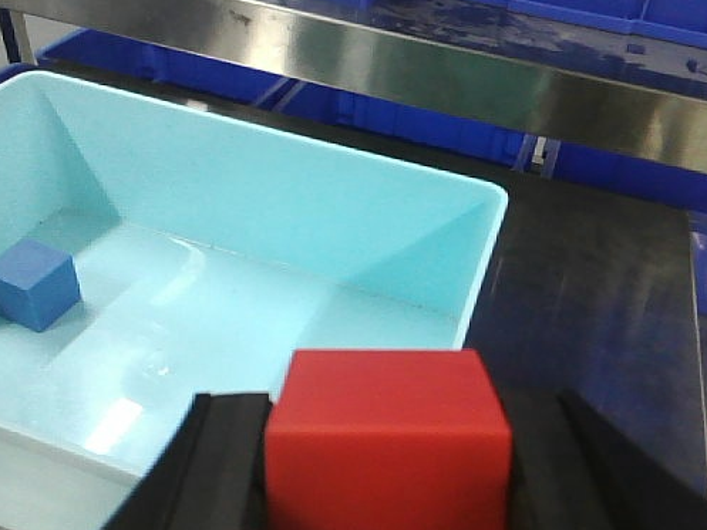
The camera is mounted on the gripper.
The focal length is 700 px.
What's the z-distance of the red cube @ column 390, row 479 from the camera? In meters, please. 0.095 meters.
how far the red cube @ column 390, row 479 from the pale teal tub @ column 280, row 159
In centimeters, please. 35.4 centimeters.
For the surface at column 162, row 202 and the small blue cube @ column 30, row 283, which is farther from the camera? The surface at column 162, row 202.
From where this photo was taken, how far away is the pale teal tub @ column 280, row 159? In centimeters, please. 43.3 centimeters.
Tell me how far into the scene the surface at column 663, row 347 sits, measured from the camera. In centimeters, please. 45.8 centimeters.
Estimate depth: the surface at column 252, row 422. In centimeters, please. 10.0 centimeters.
